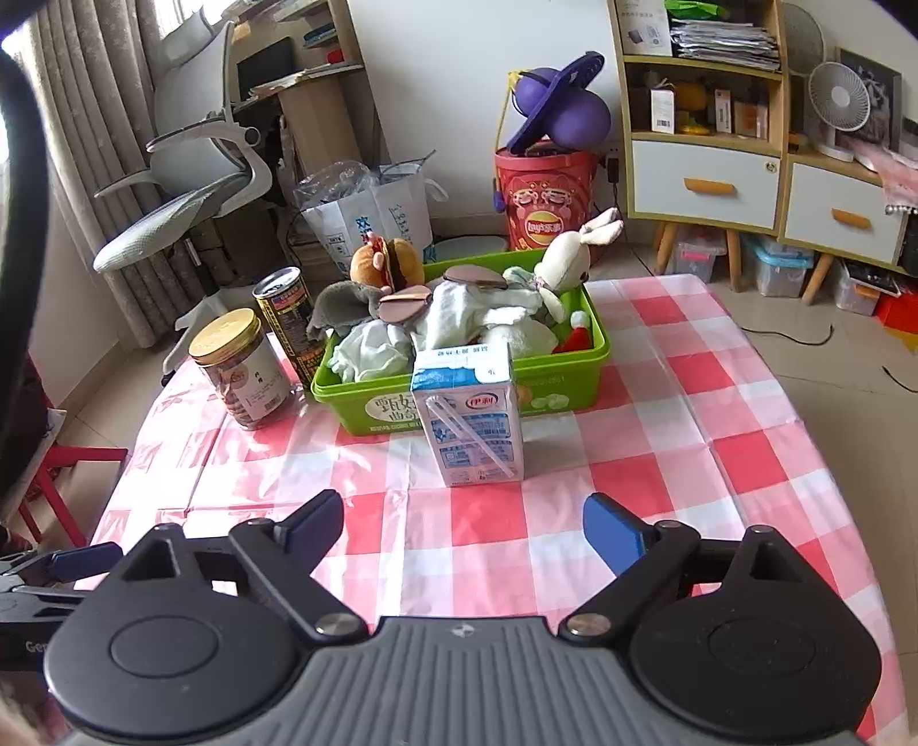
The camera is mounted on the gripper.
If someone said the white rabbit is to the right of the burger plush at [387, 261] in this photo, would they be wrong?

no

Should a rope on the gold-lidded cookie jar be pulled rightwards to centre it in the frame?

yes

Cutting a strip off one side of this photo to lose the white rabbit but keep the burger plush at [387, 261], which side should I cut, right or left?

right

